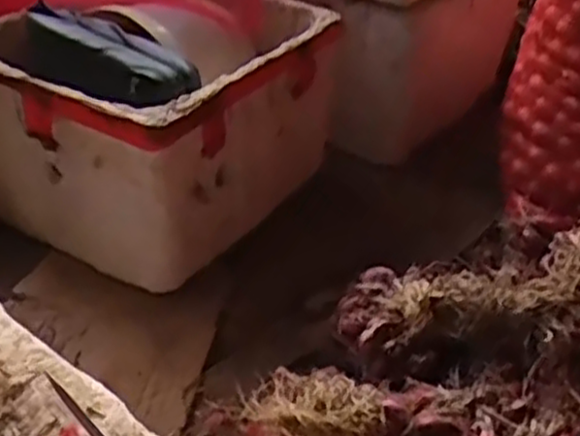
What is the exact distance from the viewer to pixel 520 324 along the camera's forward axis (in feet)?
3.325

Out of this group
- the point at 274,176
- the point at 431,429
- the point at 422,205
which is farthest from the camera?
the point at 422,205

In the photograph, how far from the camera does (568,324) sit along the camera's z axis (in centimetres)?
98.3

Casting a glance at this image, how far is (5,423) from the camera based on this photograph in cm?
57.3

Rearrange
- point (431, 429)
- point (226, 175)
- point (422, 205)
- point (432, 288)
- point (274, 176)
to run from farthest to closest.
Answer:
point (422, 205), point (274, 176), point (226, 175), point (432, 288), point (431, 429)

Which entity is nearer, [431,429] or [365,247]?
[431,429]

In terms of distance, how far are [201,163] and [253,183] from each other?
0.552 ft

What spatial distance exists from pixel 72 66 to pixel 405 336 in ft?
1.896

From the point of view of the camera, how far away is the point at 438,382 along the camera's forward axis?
1.026 m

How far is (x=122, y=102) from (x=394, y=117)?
0.674m

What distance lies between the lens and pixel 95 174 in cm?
103.8

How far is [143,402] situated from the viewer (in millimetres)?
1007

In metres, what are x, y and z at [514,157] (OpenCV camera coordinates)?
(0.428, -0.114, 1.496)

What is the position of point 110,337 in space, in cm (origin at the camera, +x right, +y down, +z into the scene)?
(-25.7, 17.0, 108.7)

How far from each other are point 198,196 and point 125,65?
0.679 feet

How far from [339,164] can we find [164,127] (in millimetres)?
625

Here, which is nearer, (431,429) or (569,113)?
(431,429)

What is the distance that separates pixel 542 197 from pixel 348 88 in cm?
40.7

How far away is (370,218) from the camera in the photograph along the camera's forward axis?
1.538m

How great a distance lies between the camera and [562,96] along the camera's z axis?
1.356 meters

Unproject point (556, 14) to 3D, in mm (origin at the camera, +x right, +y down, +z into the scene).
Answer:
(429, -328, 1275)

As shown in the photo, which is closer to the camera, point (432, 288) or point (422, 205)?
point (432, 288)

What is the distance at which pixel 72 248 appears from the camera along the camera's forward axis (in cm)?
118.0
